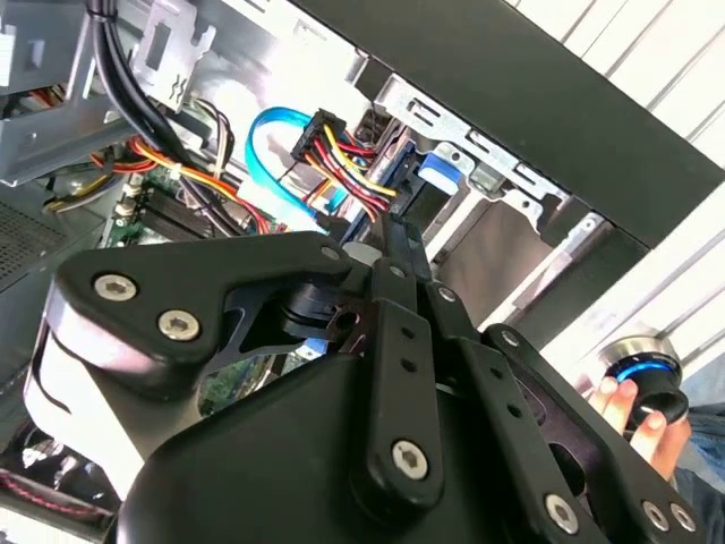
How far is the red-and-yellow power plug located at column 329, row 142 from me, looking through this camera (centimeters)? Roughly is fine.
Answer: approx. 19 cm
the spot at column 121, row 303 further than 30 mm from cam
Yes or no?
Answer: yes
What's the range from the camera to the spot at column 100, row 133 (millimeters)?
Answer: approx. 272 mm
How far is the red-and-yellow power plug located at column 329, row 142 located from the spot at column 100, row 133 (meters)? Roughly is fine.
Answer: approx. 0.17 m
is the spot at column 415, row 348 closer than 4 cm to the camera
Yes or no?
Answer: no
